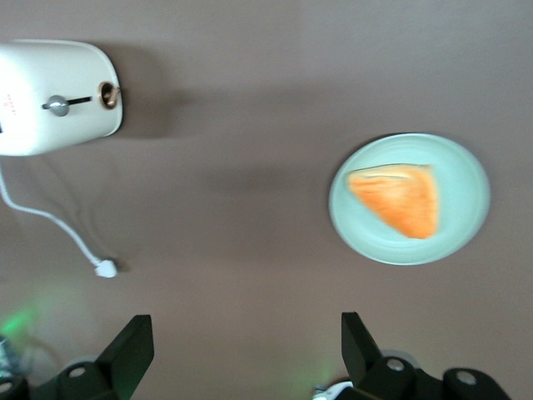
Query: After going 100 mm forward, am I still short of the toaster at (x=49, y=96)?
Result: yes
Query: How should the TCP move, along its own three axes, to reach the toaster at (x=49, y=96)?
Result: left by 0.250 m, up by 0.147 m and forward by 0.237 m
